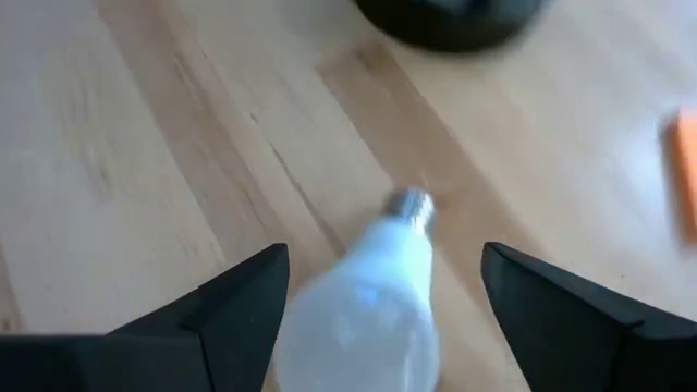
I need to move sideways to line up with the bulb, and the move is 0.01m left.
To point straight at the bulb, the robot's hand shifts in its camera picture down.
